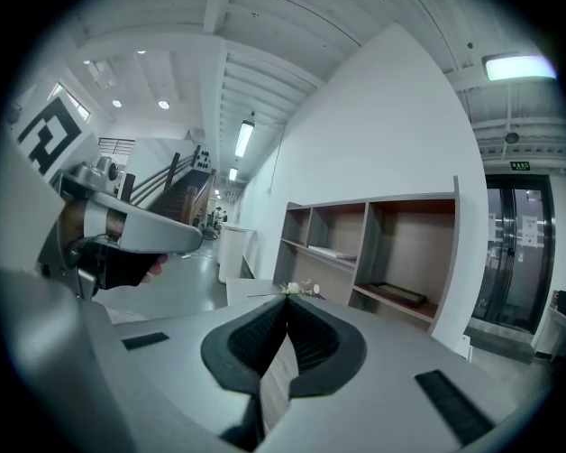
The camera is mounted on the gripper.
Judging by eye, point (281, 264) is 95.2 centimeters from the camera.
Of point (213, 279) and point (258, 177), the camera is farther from point (258, 177).
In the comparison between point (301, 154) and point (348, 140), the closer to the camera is point (348, 140).
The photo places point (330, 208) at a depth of 59.9 centimeters.
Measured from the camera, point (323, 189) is 82.4 centimeters away.
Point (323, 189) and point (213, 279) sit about 169.2 centimeters from each other.
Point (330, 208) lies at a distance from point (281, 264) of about 55.3 centimeters.
